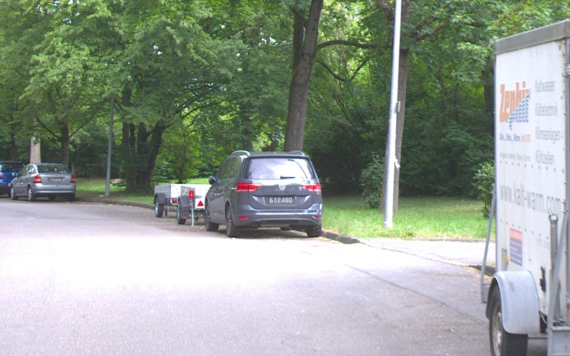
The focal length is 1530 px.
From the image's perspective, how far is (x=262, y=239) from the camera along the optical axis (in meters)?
25.8

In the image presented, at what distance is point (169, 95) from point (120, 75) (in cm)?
213

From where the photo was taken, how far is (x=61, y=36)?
5355 cm

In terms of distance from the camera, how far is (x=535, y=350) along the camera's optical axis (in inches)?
399

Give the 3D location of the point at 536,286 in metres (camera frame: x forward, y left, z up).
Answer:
(10.42, -1.72, -0.74)

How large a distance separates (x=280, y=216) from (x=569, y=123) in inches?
733

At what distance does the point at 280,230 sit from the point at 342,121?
3122cm

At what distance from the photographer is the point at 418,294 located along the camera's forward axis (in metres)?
16.1

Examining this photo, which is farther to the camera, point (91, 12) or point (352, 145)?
point (352, 145)

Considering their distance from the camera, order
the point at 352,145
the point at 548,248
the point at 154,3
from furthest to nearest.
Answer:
the point at 352,145 → the point at 154,3 → the point at 548,248

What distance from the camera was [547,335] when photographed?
33.8ft

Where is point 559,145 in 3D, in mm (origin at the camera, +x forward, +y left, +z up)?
(9996, -1805, 214)

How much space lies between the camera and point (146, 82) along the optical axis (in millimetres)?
52802

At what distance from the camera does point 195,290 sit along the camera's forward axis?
53.5 ft

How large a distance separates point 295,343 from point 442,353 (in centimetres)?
121

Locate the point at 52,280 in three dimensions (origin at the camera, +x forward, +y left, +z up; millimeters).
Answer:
(17490, 2643, -1166)

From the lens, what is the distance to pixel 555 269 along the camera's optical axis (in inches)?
403

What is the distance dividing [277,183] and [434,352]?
54.2 ft

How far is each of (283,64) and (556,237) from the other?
4385 cm

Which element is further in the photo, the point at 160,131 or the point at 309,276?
the point at 160,131

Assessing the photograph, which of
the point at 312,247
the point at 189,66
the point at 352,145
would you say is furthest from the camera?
the point at 352,145

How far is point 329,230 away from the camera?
28.7 meters

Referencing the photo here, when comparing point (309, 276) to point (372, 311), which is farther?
point (309, 276)
